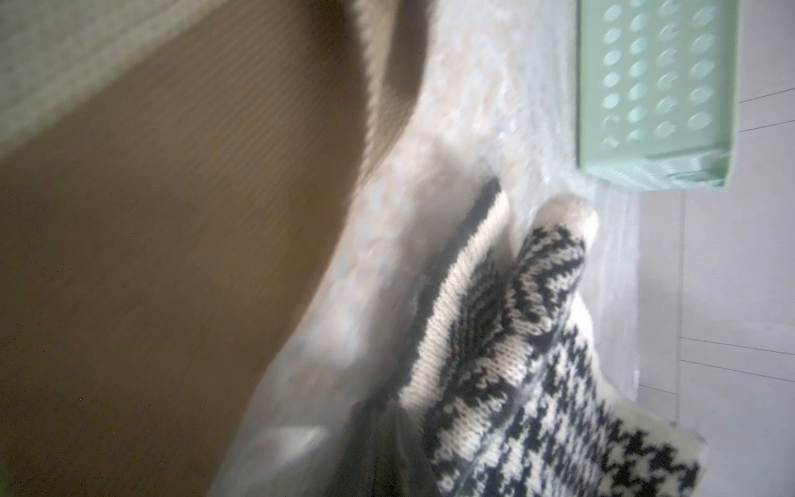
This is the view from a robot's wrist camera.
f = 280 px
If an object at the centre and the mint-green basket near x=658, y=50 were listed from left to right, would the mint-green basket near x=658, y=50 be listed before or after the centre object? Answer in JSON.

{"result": "after"}

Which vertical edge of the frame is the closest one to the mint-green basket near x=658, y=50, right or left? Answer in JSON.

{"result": "right"}

